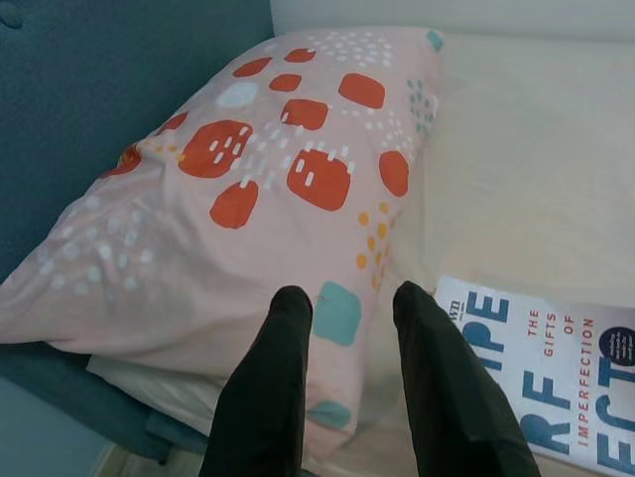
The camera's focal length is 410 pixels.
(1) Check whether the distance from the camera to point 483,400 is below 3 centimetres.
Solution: nope
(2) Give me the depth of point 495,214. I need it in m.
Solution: 0.527 metres
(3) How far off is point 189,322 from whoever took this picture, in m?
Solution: 0.345 metres
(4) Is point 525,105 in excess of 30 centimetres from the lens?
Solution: yep
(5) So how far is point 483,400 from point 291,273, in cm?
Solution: 29.0 centimetres
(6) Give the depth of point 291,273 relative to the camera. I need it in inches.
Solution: 13.8 inches
